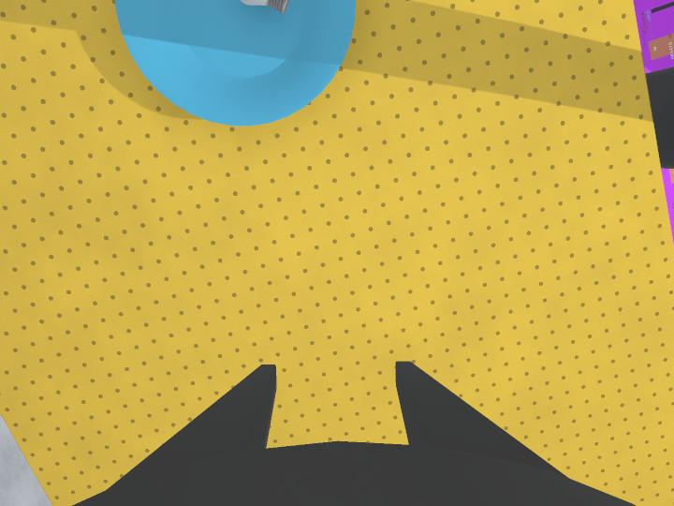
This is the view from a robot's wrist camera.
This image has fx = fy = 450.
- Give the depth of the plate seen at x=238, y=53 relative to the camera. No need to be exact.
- ~12 in
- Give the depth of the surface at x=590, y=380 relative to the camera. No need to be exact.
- ~15 in
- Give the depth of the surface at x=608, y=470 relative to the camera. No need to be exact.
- ~16 in
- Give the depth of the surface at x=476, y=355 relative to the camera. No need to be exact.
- ~15 in
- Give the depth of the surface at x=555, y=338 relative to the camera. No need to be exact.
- ~15 in
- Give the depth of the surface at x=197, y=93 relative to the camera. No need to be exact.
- ~12 in
